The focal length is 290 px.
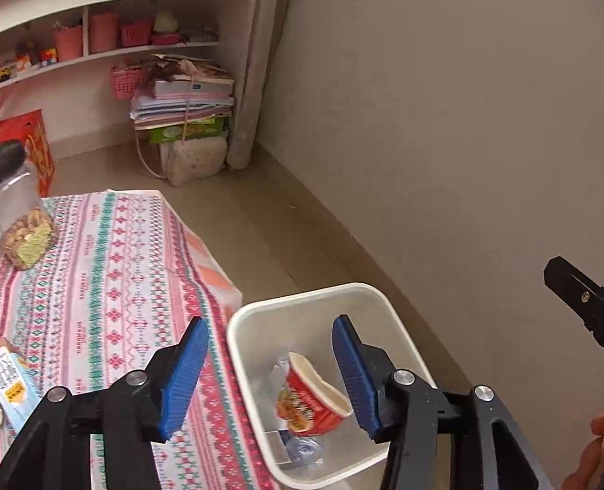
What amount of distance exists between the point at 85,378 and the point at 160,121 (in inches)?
29.63

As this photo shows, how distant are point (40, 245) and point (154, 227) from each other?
0.189 meters

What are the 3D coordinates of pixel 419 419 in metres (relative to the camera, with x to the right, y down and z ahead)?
(0.031, 0.043, 0.058)

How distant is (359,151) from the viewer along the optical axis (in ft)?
2.195

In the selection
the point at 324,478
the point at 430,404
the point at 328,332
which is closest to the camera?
the point at 430,404

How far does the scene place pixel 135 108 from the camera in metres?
0.681

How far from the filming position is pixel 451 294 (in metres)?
0.541

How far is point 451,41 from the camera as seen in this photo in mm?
381

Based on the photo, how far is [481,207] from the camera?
45.4 centimetres

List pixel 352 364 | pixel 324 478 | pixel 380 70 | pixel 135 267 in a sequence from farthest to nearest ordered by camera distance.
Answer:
pixel 380 70 → pixel 135 267 → pixel 324 478 → pixel 352 364

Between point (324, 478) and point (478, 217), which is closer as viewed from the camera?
point (324, 478)

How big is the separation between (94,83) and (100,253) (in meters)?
0.974

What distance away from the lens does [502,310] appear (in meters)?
0.443

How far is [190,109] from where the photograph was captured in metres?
0.751

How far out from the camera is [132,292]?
0.298 m

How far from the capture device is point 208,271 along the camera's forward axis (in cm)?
45.8

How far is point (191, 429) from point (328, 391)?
0.580ft

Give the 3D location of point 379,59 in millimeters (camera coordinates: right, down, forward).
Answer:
(187, -419, 533)

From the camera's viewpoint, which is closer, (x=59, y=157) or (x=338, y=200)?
(x=338, y=200)

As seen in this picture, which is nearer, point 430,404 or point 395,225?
point 430,404

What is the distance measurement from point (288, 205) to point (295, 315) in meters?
0.601

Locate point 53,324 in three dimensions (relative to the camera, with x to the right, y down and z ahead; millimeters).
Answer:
(-300, 97, 238)

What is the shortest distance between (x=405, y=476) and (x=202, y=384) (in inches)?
10.33
